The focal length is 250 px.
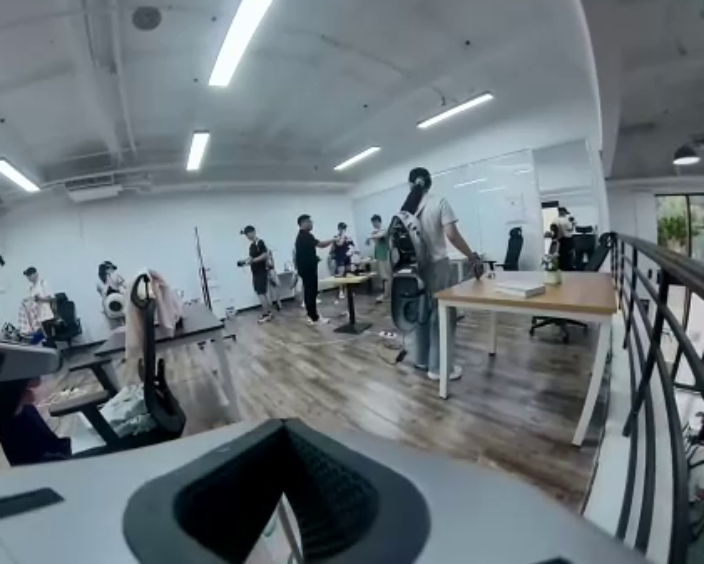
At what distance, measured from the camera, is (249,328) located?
3.970m

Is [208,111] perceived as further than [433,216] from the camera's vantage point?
Yes

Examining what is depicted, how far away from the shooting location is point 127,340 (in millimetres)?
805

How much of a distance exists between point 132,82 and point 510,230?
581.1cm

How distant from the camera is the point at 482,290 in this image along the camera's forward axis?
161.7cm

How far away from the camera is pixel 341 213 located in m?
6.910

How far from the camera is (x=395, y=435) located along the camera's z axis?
140.7 centimetres

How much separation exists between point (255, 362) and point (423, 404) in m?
1.846

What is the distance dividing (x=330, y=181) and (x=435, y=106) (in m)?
2.987

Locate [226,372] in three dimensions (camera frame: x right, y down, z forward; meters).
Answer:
(-0.808, 0.602, 1.461)

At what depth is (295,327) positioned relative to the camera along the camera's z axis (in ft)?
12.747

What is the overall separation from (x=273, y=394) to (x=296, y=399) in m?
0.234

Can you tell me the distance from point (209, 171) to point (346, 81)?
125.29 inches

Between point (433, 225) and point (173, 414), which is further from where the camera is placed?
point (433, 225)

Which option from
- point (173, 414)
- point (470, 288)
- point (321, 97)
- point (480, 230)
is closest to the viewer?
point (173, 414)

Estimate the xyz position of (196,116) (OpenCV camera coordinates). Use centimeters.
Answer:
(-239.8, -281.9, 324.7)

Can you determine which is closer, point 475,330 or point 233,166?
point 475,330

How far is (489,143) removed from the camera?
165.11 inches

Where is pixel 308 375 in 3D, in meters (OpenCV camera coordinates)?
(-0.386, 0.884, 2.263)

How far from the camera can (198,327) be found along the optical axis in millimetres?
1395

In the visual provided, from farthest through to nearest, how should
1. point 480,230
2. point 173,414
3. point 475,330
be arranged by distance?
point 480,230 → point 475,330 → point 173,414

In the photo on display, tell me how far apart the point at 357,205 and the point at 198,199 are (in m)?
4.037

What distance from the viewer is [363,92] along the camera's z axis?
13.098 feet
